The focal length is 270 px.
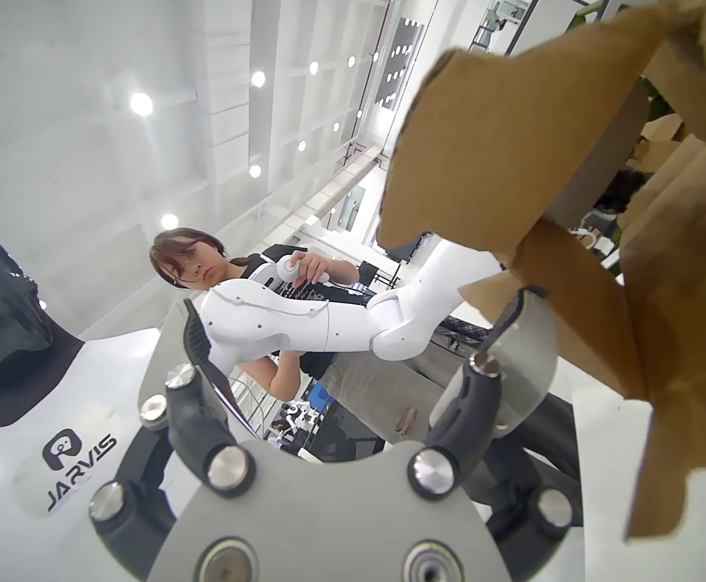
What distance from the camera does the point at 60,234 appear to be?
2635 millimetres

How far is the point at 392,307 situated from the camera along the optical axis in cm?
49.1

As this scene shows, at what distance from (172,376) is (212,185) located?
15.227ft

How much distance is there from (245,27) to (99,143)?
2.264m

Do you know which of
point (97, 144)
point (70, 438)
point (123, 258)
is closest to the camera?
point (70, 438)

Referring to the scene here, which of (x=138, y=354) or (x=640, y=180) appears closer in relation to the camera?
(x=640, y=180)

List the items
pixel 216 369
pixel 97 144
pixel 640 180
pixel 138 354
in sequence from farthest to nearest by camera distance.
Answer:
pixel 97 144 > pixel 216 369 > pixel 138 354 > pixel 640 180

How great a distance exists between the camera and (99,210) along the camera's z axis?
112.95 inches

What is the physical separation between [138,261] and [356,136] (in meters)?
4.760

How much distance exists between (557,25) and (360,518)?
1.389 metres

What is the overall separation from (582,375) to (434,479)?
1.510ft

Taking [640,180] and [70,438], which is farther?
[70,438]

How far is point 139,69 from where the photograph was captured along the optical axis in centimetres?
250.2

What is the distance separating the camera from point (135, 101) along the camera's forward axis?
2.625 m

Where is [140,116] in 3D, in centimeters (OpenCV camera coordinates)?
(-239.3, -196.8, 275.9)

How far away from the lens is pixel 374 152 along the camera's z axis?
18.490 feet

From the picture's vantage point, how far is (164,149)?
315.5 cm

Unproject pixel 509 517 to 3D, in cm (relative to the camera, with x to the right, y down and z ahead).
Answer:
(4.0, 5.7, 6.6)

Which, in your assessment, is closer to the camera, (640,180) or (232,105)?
(640,180)

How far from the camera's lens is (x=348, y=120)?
545.5 centimetres

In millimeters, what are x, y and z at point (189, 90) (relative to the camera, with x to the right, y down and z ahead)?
(-2005, -2460, 3024)

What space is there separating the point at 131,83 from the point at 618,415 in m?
4.167

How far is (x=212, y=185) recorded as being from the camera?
389.0cm
